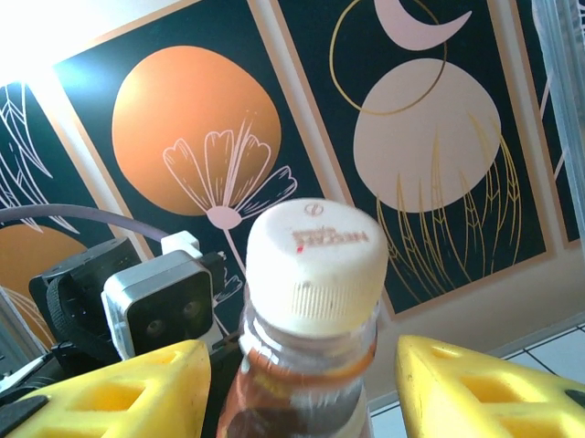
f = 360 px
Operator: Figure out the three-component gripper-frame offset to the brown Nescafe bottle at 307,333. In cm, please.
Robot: In the tool frame, the brown Nescafe bottle at 307,333 is offset from the fingertips by 0.2 cm right, 1.0 cm up and 0.3 cm back.
